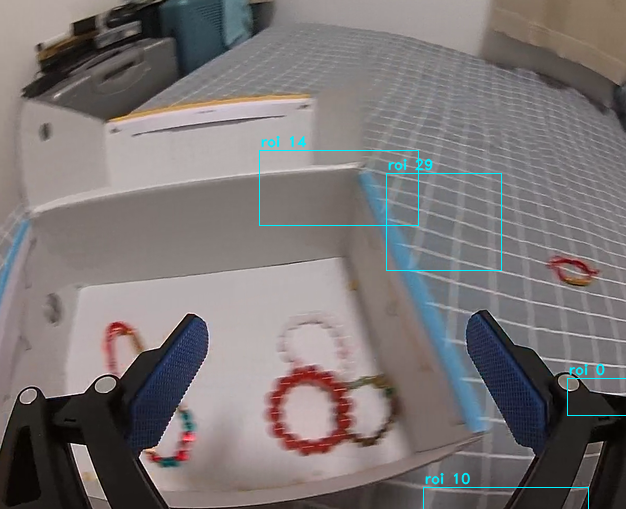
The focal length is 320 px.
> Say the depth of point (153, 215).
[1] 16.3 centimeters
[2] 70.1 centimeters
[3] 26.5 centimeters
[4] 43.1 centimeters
[3]
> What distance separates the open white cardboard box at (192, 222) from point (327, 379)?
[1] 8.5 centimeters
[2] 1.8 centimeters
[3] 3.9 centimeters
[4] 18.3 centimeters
[4]
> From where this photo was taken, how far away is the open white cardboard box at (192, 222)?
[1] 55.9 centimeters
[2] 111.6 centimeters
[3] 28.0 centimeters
[3]
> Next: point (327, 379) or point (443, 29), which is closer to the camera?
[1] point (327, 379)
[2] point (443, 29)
[1]
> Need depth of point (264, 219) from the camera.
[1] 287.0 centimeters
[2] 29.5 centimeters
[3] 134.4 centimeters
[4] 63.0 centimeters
[2]
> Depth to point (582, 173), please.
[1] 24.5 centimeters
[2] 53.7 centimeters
[2]
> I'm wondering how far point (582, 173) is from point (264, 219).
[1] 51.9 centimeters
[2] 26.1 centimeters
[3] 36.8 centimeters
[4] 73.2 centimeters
[4]
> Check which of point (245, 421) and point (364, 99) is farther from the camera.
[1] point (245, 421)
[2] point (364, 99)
[2]
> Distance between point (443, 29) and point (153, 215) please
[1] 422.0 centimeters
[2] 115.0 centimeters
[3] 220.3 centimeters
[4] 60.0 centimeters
[2]
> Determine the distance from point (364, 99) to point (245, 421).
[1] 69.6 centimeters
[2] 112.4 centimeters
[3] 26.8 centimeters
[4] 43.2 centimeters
[1]
